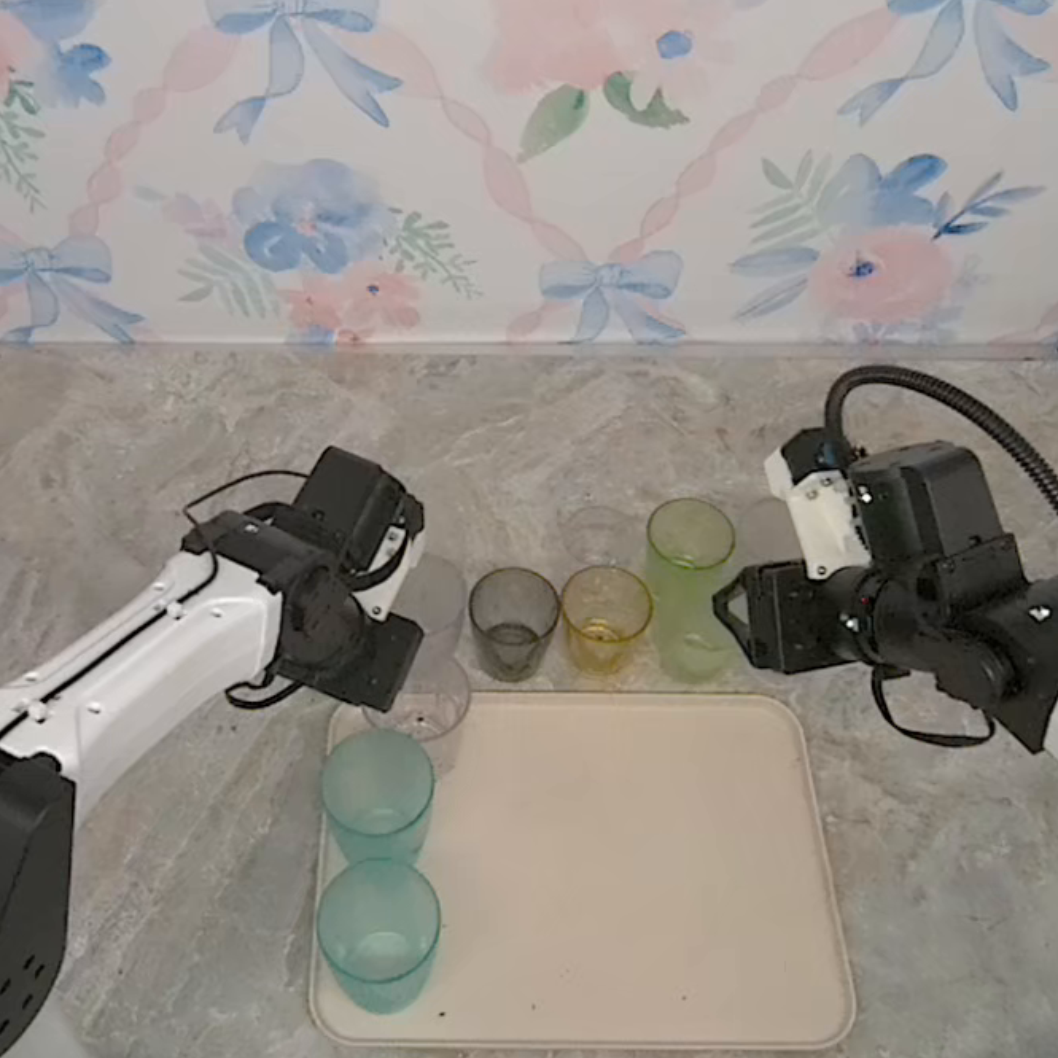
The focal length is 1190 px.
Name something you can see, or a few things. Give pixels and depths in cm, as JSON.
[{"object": "dark grey glass", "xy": [514, 610], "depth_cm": 101.6}, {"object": "yellow glass", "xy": [602, 618], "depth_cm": 101.4}, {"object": "beige plastic tray", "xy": [613, 874], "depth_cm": 90.3}, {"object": "small clear glass", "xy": [602, 536], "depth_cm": 107.7}]
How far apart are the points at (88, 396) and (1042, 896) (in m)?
0.958
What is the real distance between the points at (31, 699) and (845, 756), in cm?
68.7
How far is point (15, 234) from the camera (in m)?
1.176
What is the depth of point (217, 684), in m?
0.602
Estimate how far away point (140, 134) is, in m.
1.089
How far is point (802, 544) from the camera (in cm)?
73.8
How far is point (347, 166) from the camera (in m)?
1.118
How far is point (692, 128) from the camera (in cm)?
109.0
